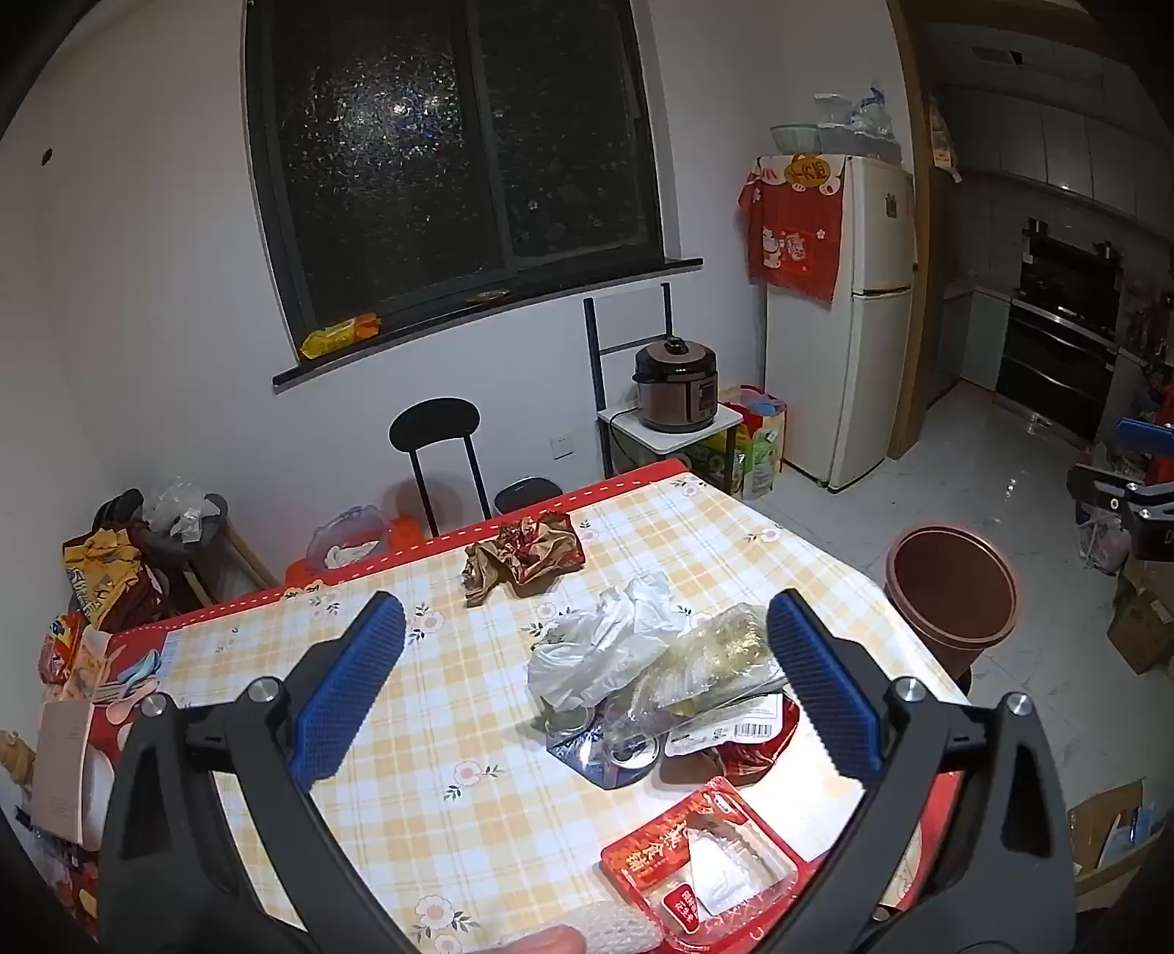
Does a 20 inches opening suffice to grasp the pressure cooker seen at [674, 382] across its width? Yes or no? yes
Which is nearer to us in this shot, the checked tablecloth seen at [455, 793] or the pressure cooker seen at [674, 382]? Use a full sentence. Of the two, the checked tablecloth seen at [455, 793] and the pressure cooker seen at [674, 382], the one nearest the camera is the checked tablecloth.
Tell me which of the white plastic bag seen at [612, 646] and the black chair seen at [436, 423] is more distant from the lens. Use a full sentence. Measured from the camera, the farther of the white plastic bag seen at [612, 646] and the black chair seen at [436, 423] is the black chair.
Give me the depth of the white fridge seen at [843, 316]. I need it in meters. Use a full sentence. The white fridge seen at [843, 316] is at a depth of 1.392 meters.
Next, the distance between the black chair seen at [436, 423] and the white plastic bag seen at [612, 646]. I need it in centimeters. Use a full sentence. From the black chair seen at [436, 423] to the white plastic bag seen at [612, 646] it is 90.7 centimeters.
